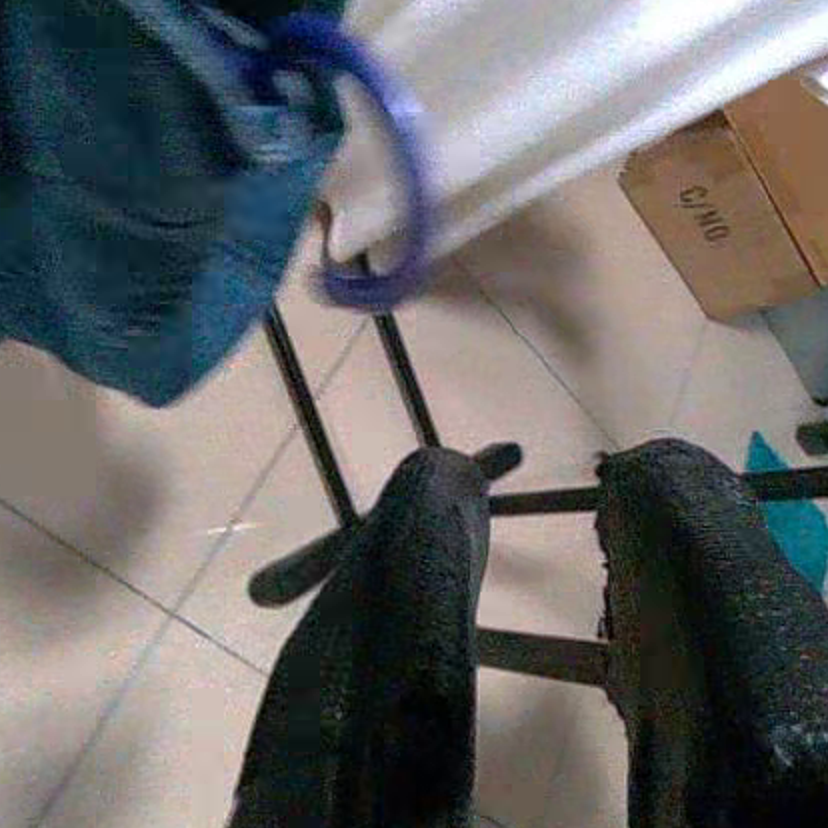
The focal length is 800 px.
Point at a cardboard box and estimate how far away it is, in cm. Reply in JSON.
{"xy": [691, 185], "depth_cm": 121.4}
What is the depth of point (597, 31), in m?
0.530
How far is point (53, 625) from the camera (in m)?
0.639
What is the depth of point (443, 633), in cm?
6.8
